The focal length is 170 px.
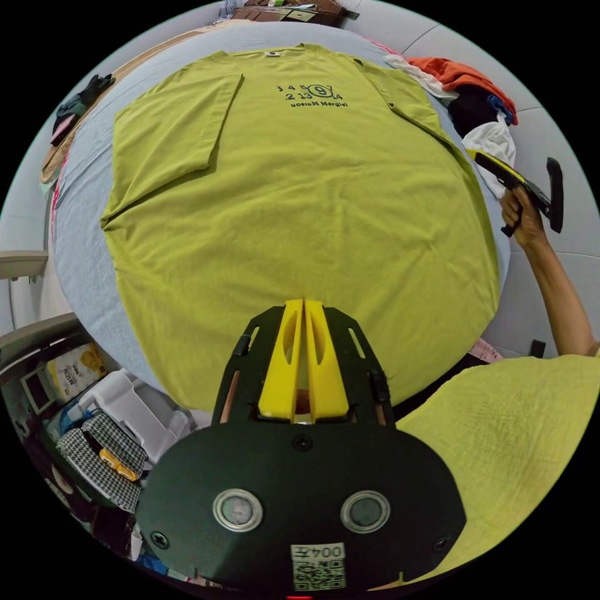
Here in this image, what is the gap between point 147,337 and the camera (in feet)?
0.559

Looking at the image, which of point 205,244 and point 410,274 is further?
point 410,274

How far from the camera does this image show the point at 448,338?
0.271 meters

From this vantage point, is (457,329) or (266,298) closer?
(266,298)

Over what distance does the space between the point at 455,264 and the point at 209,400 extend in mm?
472

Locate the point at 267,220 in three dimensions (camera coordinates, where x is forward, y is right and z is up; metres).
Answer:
(0.187, -0.043, 0.099)

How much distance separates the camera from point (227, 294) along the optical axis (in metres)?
0.190

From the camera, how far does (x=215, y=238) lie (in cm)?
17.8

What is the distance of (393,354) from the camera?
0.249 metres

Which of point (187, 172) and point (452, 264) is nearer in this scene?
point (187, 172)

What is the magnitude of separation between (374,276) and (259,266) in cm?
14.9

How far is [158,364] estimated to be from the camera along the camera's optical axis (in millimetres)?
178

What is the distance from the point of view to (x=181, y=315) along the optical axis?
0.588 ft

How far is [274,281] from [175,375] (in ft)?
0.602

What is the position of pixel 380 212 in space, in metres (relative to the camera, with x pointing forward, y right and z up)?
(0.214, 0.108, 0.132)

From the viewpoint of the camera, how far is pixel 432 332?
259 mm

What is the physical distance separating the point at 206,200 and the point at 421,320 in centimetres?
35.4

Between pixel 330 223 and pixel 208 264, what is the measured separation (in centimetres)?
15.5

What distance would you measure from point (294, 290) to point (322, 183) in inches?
5.68

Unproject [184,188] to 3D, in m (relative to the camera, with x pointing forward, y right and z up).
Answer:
(0.158, -0.149, 0.147)

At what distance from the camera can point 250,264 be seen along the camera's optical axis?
0.191 metres
